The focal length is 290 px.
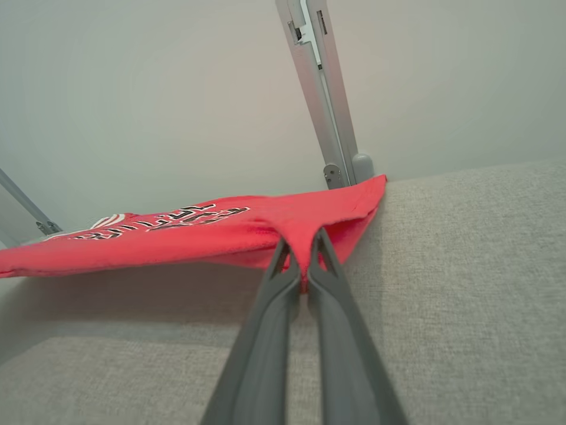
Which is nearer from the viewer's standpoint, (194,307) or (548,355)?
(548,355)

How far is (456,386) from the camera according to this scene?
0.119 metres

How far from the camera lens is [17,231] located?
2.886 feet

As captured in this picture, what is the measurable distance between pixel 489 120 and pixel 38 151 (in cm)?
96.0

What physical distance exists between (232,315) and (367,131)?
427 mm

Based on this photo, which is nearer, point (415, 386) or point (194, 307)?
point (415, 386)

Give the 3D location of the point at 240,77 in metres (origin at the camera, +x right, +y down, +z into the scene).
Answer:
(-0.072, -0.226, 0.485)

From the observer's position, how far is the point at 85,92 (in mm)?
557

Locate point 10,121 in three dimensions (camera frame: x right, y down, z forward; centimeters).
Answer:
(-62.5, -20.9, 65.5)

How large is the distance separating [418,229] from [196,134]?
501mm

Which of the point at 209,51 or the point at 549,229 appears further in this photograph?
the point at 209,51

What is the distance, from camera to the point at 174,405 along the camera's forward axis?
0.155 m

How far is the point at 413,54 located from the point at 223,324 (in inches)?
17.19

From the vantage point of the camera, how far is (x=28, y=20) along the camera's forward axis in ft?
1.539

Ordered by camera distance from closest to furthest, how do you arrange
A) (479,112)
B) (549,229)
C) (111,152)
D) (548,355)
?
(548,355) < (549,229) < (479,112) < (111,152)

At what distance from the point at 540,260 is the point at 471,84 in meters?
0.360

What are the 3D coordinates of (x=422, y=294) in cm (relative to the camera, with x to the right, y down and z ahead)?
(7.7, 4.5, 15.7)

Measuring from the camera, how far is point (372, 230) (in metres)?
0.214

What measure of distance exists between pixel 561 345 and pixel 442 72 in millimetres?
409

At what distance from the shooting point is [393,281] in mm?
171

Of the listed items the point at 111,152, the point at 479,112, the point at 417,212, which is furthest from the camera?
the point at 111,152

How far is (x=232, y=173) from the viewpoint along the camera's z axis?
0.641 meters

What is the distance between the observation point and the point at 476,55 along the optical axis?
0.380 meters
